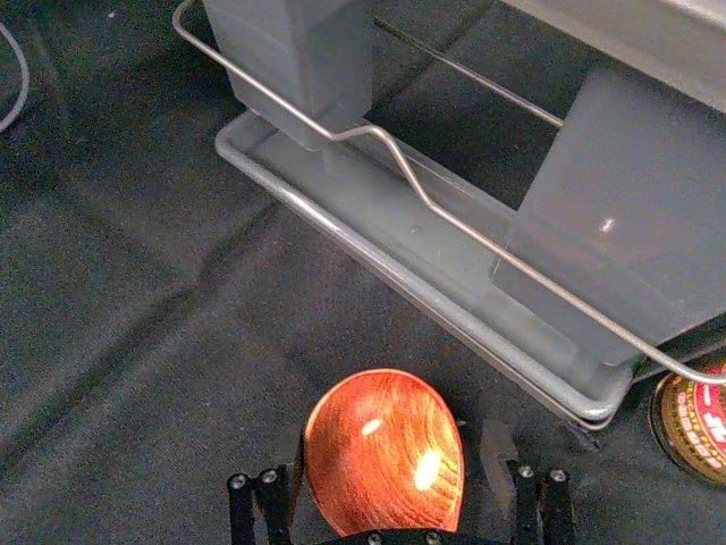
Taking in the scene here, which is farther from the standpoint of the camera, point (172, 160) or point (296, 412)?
point (172, 160)

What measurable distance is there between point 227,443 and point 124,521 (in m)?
0.049

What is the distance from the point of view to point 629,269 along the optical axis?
124 millimetres

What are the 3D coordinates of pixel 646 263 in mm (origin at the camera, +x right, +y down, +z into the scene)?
(76, -3, 118)

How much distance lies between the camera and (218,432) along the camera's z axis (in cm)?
19.4

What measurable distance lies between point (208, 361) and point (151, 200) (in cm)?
9.9

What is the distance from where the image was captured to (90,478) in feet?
0.614

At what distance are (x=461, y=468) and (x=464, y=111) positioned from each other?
20.3 centimetres

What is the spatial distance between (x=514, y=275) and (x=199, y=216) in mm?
164

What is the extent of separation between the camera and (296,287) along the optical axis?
0.220m

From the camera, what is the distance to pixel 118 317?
0.705 ft

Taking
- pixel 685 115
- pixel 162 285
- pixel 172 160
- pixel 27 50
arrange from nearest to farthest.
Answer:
pixel 685 115, pixel 162 285, pixel 172 160, pixel 27 50

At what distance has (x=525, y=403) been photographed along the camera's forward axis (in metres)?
0.196

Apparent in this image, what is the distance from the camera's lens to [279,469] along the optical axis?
13.5 cm

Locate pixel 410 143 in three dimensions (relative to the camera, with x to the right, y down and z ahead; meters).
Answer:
(0.028, -0.076, 0.260)

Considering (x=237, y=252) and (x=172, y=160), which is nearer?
(x=237, y=252)

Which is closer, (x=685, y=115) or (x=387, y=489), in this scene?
(x=685, y=115)

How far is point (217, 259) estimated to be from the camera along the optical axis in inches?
8.90

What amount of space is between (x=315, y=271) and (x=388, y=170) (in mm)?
69

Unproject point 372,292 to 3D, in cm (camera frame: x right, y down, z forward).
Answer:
(0.5, 0.9, 21.8)

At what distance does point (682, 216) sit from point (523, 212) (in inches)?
1.73

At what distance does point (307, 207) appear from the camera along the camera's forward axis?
0.736ft

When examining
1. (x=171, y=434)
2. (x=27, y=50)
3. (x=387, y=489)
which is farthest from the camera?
(x=27, y=50)
